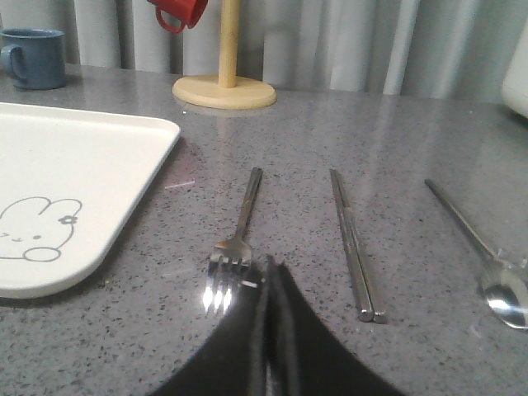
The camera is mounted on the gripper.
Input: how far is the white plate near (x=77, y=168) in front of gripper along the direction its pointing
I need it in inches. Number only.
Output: 8.8
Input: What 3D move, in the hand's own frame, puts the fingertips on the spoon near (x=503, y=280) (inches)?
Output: right by 5.6; down by 2.7; forward by 4.6
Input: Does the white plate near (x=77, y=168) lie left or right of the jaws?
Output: left
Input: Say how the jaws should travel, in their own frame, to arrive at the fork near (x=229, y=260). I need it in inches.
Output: left by 0.9; down by 2.1; forward by 4.4
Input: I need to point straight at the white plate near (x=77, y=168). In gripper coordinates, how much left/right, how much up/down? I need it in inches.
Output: left by 6.2; down by 1.3
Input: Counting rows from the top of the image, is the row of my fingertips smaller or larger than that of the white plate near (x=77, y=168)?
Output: larger
